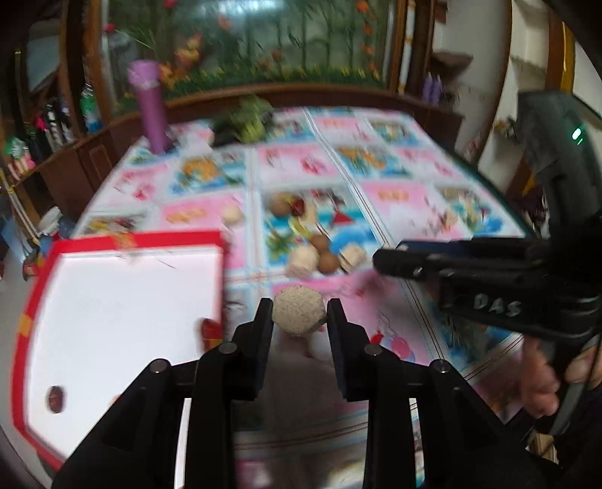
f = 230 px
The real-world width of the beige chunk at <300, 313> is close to 2.6 centimetres.
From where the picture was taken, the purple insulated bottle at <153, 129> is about 37.0 centimetres away.
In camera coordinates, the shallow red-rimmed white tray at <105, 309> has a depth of 16.4 centimetres.
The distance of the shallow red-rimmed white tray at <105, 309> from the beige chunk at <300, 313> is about 20.2 centimetres.
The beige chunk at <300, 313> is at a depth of 11.0 centimetres.
